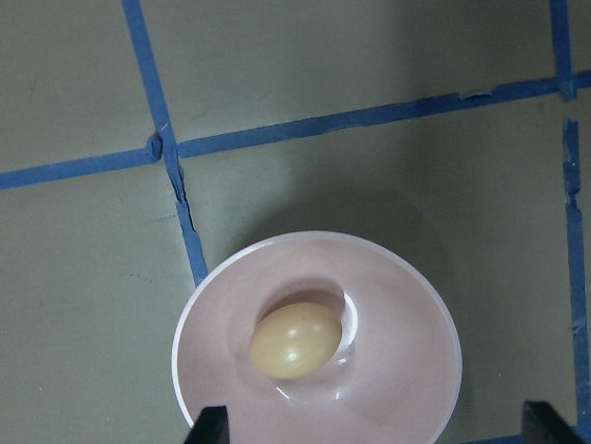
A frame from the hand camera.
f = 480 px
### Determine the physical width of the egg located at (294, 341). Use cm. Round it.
About 5 cm across.

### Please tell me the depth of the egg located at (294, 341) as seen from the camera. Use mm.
277 mm from the camera.

